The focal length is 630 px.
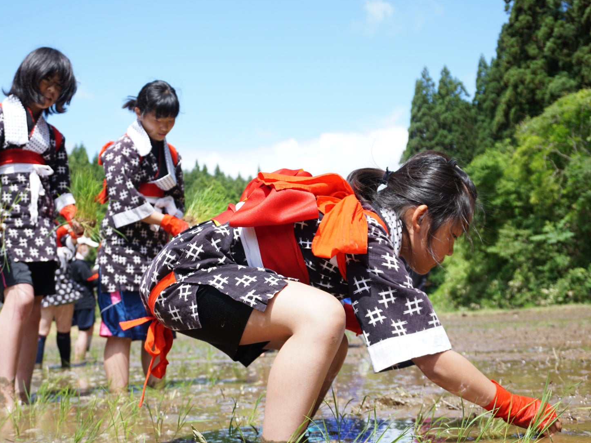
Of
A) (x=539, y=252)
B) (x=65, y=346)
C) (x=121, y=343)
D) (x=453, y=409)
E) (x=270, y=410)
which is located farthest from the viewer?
(x=539, y=252)

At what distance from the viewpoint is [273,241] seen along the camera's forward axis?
207 centimetres

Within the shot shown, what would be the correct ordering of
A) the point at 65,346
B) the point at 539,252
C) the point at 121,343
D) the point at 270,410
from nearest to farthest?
1. the point at 270,410
2. the point at 121,343
3. the point at 65,346
4. the point at 539,252

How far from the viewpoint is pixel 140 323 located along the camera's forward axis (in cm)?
230

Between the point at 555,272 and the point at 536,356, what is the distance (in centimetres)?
1629

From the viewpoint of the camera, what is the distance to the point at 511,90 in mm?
24882

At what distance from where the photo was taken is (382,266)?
1922 mm

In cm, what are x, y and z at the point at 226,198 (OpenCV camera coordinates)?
(-50, -17, 453)

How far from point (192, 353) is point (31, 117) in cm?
450

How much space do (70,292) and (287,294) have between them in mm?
5122

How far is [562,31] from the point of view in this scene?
22557 millimetres

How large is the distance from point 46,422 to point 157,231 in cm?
135

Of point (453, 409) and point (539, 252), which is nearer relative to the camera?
point (453, 409)

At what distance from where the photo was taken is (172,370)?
538 cm

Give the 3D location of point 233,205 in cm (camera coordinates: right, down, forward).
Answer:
(-22, -6, 223)

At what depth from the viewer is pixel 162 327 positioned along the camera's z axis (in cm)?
223

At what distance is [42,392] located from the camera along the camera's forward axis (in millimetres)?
2864

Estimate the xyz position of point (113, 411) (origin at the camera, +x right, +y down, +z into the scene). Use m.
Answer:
(-0.67, 0.70, 2.28)

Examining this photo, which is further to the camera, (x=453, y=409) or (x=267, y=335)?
(x=453, y=409)

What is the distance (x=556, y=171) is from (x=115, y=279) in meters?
16.7

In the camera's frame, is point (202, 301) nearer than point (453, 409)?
Yes

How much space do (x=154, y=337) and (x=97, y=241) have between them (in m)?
2.05

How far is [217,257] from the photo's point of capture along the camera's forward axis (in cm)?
207
